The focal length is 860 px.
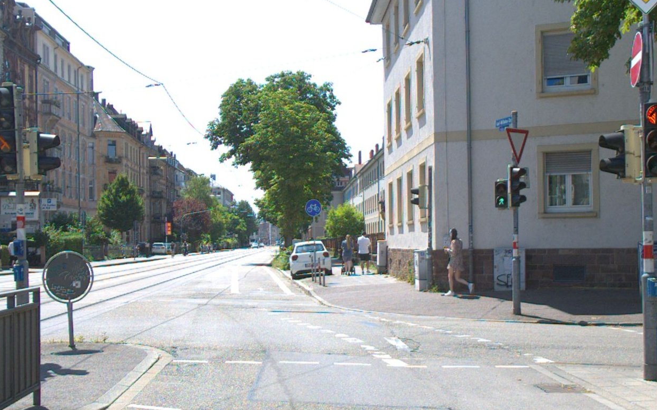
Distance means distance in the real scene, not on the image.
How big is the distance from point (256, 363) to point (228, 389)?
1941mm

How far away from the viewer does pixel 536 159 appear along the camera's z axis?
74.6ft

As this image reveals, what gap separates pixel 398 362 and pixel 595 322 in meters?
7.04

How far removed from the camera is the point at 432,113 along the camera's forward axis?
78.6 feet

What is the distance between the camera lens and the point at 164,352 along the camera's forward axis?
38.3 feet

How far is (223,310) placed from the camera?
1927cm

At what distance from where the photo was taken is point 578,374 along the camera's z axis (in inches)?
408

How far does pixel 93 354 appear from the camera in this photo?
36.4 feet

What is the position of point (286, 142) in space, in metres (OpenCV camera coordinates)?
(-2.53, -3.58, 51.63)

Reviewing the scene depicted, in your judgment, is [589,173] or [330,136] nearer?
[589,173]

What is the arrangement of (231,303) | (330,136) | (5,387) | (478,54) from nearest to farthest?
(5,387) → (231,303) → (478,54) → (330,136)

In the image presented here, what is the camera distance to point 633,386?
9433 millimetres

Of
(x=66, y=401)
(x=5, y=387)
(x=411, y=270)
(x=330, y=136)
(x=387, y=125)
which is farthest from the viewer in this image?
(x=330, y=136)

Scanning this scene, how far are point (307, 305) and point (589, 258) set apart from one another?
288 inches

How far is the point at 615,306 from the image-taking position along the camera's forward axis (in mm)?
18573

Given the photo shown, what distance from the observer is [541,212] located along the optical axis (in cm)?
2262

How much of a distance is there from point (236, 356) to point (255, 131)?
50005 millimetres

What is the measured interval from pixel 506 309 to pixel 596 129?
5915mm

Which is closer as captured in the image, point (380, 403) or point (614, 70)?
point (380, 403)

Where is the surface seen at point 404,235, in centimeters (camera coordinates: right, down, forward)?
(264, 103, 2995)

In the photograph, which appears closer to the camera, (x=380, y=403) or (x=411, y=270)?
(x=380, y=403)

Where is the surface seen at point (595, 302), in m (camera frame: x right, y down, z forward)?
(5.97, 2.09, 19.36)

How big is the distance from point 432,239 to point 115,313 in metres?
9.39
